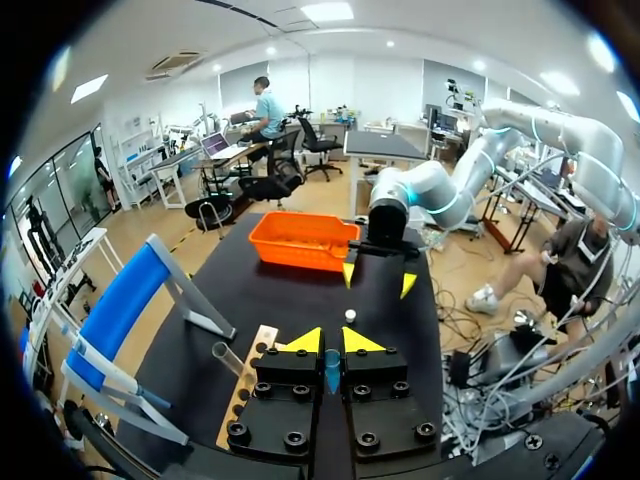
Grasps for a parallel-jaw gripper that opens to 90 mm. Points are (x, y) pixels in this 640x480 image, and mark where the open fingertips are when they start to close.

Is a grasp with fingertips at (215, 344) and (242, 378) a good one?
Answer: Yes

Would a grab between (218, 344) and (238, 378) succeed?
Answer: Yes

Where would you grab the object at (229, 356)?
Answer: [[219, 370], [240, 347]]

